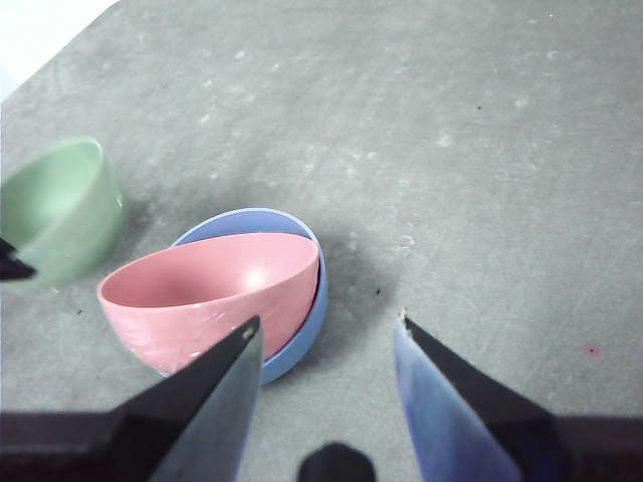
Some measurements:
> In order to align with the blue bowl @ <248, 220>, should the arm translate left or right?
left
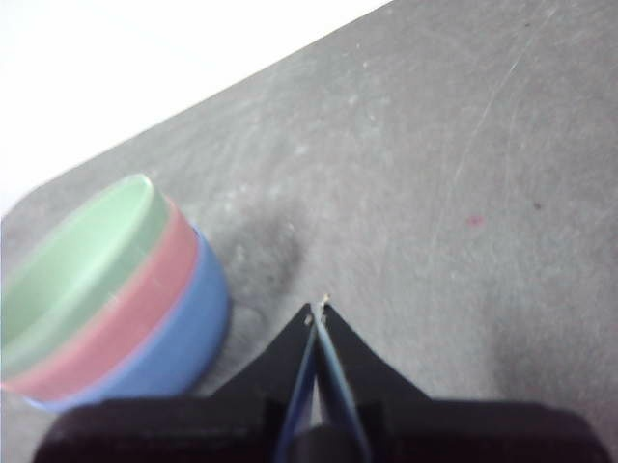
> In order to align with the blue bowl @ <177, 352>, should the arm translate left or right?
left
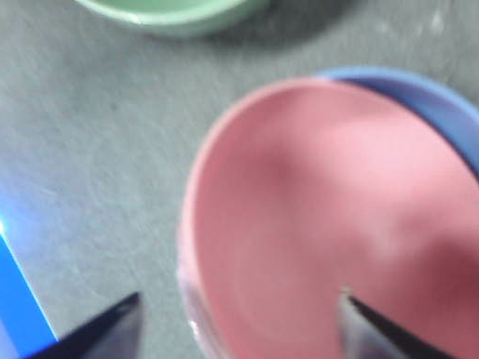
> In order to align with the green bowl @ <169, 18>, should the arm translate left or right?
left
